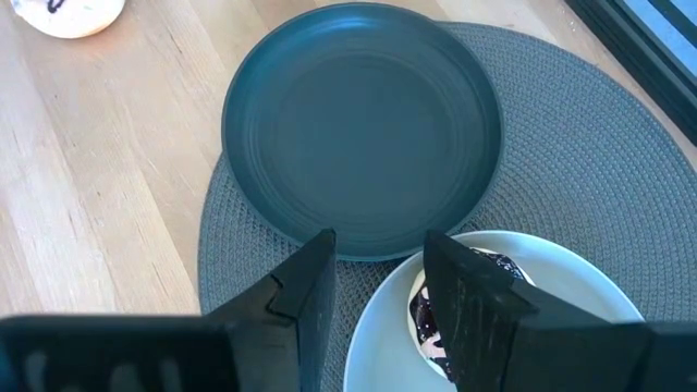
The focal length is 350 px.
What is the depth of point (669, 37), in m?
0.285
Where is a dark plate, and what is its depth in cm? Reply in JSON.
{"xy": [362, 119], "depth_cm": 27.1}
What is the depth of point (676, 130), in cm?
28.1
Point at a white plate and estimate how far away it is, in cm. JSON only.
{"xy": [388, 368], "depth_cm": 22.2}
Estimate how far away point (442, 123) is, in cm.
26.5
